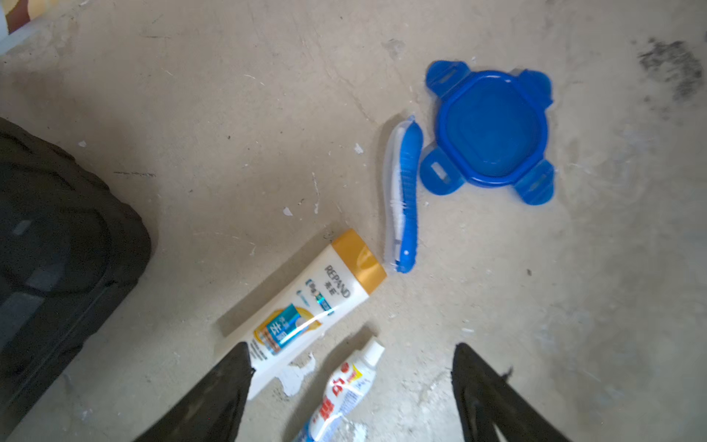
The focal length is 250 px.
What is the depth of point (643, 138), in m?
0.202
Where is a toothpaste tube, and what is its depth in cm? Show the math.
Pixel: (344, 393)
Edge pixels: (328, 380), (358, 403)
Size in pixels = sqrt((358 - 328)**2 + (403 - 380)**2) = 38 px
Real size ~ 2.6 cm
Depth = focal length * real size / size in pixels = 250 * 2.6 / 38 = 17.1 cm
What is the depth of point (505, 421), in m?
0.064
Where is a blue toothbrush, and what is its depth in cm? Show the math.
Pixel: (405, 195)
Edge pixels: (396, 271), (404, 120)
Size in pixels = sqrt((404 - 396)**2 + (271 - 120)**2) = 151 px
Real size ~ 10.4 cm
Depth = focal length * real size / size in pixels = 250 * 10.4 / 151 = 17.2 cm
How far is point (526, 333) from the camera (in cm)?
18.4
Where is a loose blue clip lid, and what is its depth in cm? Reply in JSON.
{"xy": [492, 126], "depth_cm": 19.3}
